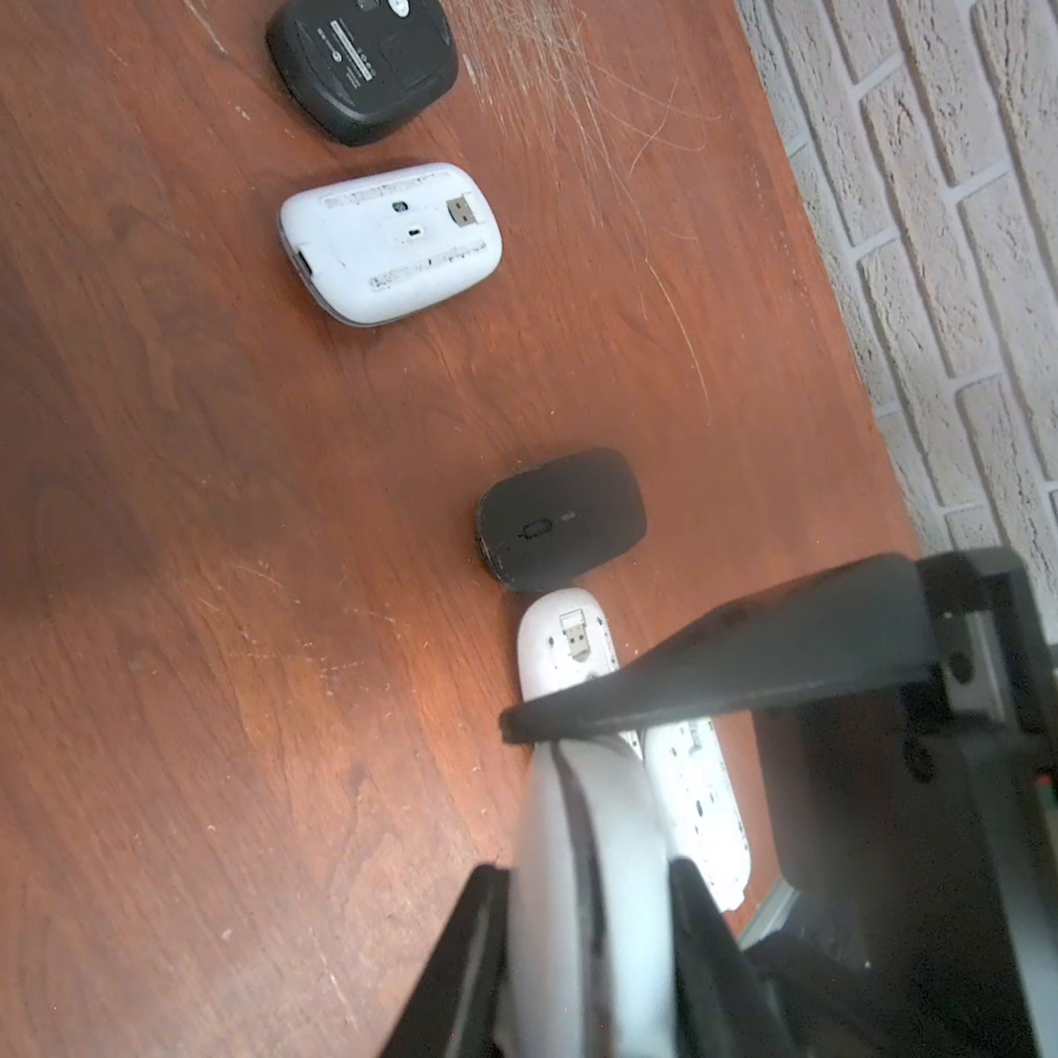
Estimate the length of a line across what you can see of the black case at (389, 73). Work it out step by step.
True span ≈ 8.7 cm
Endpoints: (279, 73), (457, 73)
Apparent span = 457 − 279 = 178 px
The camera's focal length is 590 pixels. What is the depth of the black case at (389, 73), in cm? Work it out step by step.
Distance = focal length × true span / apparent span = 590 × 8.7 / 178 = 28.8 cm
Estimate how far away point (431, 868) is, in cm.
25.8
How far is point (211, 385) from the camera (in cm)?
23.6
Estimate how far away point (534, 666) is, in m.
0.29
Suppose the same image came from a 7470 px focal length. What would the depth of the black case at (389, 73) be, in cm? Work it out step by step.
Distance = focal length × true span / apparent span = 7470 × 8.7 / 178 = 365.1 cm
